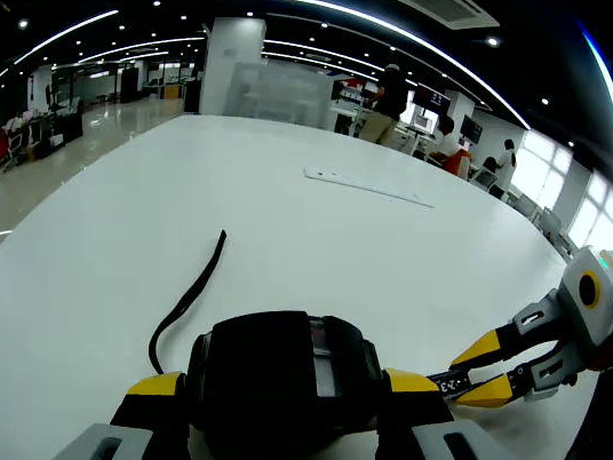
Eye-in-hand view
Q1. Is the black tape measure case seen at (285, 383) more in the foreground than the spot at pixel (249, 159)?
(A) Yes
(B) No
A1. A

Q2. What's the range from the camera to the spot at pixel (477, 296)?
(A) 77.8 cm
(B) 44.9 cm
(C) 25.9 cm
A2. C

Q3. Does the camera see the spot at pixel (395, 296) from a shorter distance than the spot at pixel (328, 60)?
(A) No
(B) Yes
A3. B

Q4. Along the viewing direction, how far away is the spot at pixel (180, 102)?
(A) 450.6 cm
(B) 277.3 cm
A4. A

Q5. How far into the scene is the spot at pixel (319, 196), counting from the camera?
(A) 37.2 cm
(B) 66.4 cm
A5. A

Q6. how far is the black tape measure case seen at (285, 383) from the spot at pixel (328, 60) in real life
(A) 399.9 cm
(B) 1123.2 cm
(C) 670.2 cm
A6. C

